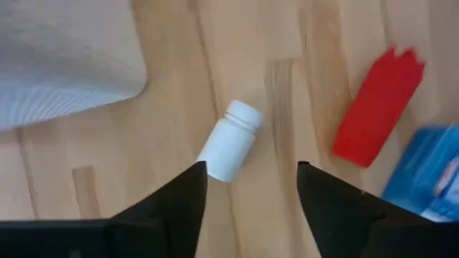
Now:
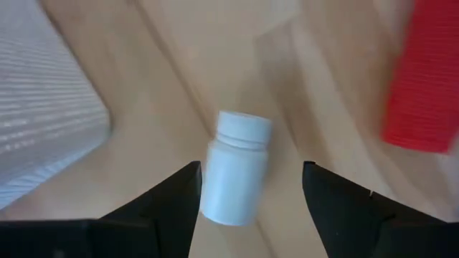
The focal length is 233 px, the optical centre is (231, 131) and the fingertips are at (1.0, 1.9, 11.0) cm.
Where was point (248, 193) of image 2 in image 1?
[237, 159]
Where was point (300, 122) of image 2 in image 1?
[281, 127]
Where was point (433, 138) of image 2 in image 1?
[362, 157]
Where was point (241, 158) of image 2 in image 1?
[239, 133]
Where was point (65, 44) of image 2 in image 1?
[134, 17]
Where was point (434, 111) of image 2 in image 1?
[365, 139]
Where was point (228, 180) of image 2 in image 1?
[226, 145]
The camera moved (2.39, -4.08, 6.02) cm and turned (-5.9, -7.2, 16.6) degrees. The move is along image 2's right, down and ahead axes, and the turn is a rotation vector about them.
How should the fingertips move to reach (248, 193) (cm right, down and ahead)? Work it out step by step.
Same point in image 1: (237, 159)
Lens distortion: small
Without the rotation = (237, 159) rotated by (5.9, 7.2, -16.6) degrees = (270, 128)
Shift in y = 128 - 193 = -65 px
Pixels from centre = 128 - 131 = -3 px
Depth = (focal length × move down - pixels from centre × move ahead) / shift = (233 × (-4.08) - (-3) × 6.02) / (-65) = (-950.64 - (-18.06)) / (-65) = -932.58 / (-65) = 14.3 cm
Right of the camera = (x - centre x) × depth / focal length = (248 - 231) × 14.3 / 233 = 1.0 cm
Down from the camera = (y - centre y) × depth / focal length = (193 - 131) × 14.3 / 233 = 3.8 cm
Offset = (right, down, depth) - fingertips = (1.0, 3.8, 14.3) - (1.0, 1.9, 11.0) = (0.0, 1.9, 3.3) cm
Would the fingertips close on that exact spot? no
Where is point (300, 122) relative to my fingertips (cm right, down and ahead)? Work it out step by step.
Same point in image 1: (281, 127)
Lens distortion: small
Without the rotation = (281, 127) rotated by (5.9, 7.2, -16.6) degrees = (306, 83)
Shift in y = 83 - 122 = -39 px
Pixels from centre = 83 - 131 = -48 px
Depth = (focal length × move down - pixels from centre × move ahead) / shift = (233 × (-4.08) - (-48) × 6.02) / (-39) = (-950.64 - (-288.96)) / (-39) = -661.68 / (-39) = 17.0 cm
Right of the camera = (x - centre x) × depth / focal length = (300 - 231) × 17.0 / 233 = 5.0 cm
Down from the camera = (y - centre y) × depth / focal length = (122 - 131) × 17.0 / 233 = -0.7 cm
Offset = (right, down, depth) - fingertips = (5.0, -0.7, 17.0) - (1.0, 1.9, 11.0) = (4.0, -2.6, 6.0) cm
Would the fingertips close on that exact spot? no
